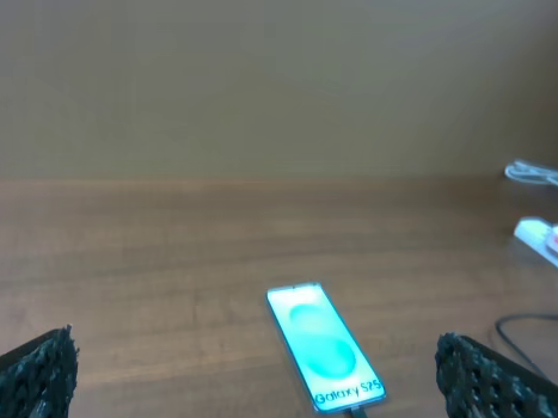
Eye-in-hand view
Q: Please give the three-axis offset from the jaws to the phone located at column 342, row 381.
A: That's 0.069 metres right, 0.213 metres down and 0.174 metres forward.
